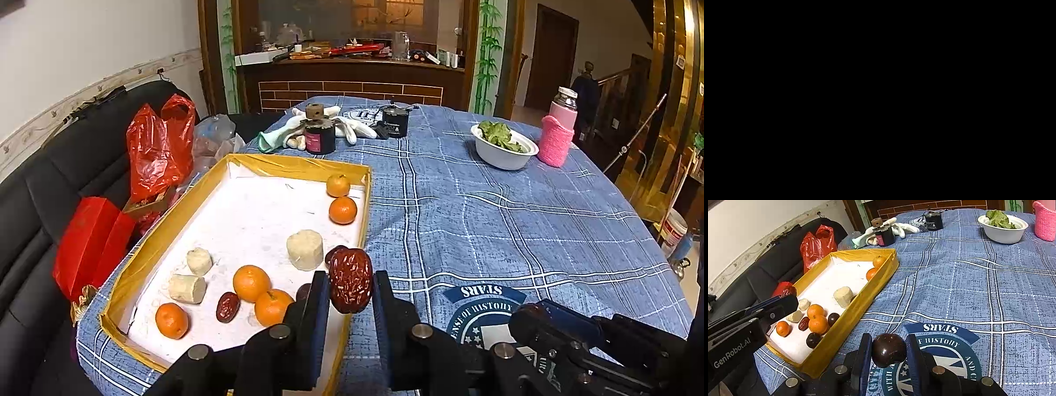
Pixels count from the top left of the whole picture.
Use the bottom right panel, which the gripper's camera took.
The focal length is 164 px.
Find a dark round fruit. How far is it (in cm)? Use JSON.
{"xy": [889, 350], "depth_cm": 11.1}
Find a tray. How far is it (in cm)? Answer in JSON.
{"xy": [845, 327], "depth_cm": 24.8}
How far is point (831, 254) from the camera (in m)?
0.473
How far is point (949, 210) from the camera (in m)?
0.611
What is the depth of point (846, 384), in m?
0.073
